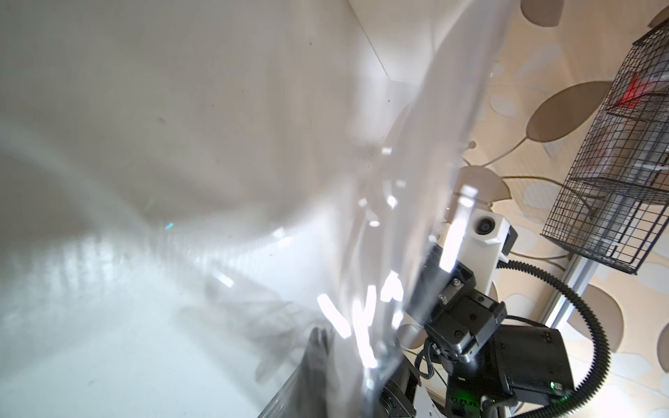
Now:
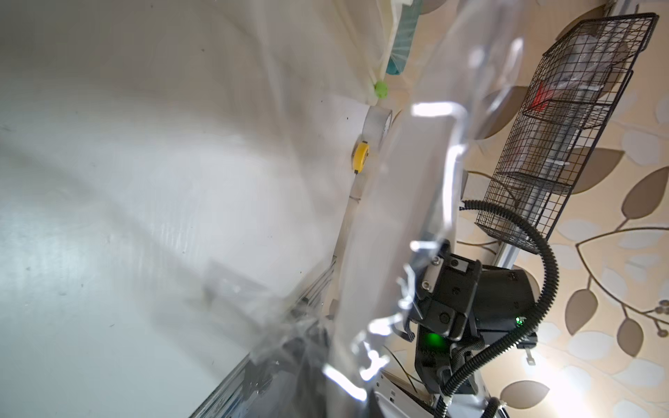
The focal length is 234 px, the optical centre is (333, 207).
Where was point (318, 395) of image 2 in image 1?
on the gripper
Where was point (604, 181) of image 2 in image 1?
out of view
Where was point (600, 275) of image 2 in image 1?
out of view
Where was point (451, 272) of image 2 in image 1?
moved
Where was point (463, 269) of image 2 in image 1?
moved
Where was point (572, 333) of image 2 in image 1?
[667, 370]
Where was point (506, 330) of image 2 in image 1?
moved
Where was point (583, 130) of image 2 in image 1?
out of view
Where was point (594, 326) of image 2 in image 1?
out of view
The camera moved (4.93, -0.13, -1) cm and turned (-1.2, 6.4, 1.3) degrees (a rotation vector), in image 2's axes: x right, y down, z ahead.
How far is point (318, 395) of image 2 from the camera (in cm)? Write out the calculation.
Same point in image 1: it moves with the camera, so can't triangulate
Depth by eye ≈ 6.2 cm
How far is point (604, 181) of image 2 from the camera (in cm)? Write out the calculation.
Same point in image 1: out of view, so can't triangulate
Depth by eye ≈ 49.8 cm
